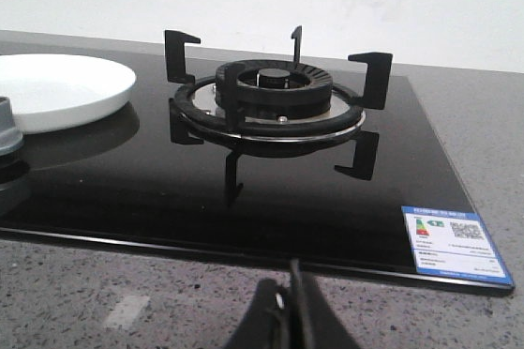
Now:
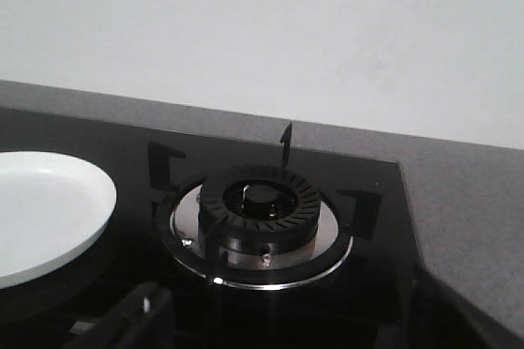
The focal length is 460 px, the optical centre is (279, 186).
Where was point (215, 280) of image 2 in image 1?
[233, 134]
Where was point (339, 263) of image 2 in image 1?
[353, 128]
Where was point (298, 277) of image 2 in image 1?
[313, 132]
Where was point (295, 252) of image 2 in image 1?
[310, 118]
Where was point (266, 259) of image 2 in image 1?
[282, 119]
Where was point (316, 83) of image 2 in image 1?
[322, 15]
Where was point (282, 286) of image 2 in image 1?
[298, 139]
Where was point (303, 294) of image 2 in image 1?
[319, 145]
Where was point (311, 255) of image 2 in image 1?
[326, 118]
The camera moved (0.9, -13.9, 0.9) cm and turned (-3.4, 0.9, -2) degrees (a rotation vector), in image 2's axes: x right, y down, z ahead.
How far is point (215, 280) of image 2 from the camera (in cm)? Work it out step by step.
Match in image 1: (233, 134)
Lens distortion: small
Corrected for the turn = (233, 134) rotated by (3.4, -0.9, 2) degrees = (228, 104)
Parallax in y = 104 − 280 = -176 px
Pixels from centre = 104 − 186 = -82 px
Depth = (focal length × move down − pixels from centre × move ahead) / parallax = (460 × (-13.9) − (-82) × 0.9) / (-176) = (-6394 − (-73.8)) / (-176) = -6320.2 / (-176) = 35.9 cm
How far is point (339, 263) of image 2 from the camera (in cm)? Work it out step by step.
Match in image 1: (353, 128)
Lens distortion: small
Corrected for the turn = (353, 128) rotated by (3.4, -0.9, 2) degrees = (349, 103)
Parallax in y = 103 − 263 = -160 px
Pixels from centre = 103 − 186 = -83 px
Depth = (focal length × move down − pixels from centre × move ahead) / parallax = (460 × (-13.9) − (-83) × 0.9) / (-160) = (-6394 − (-74.7)) / (-160) = -6319.3 / (-160) = 39.5 cm
